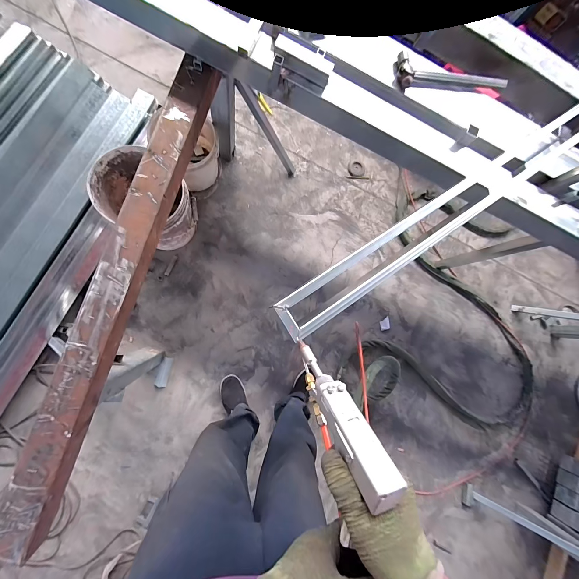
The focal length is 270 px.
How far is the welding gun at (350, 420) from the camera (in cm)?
34.7
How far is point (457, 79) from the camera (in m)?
0.719
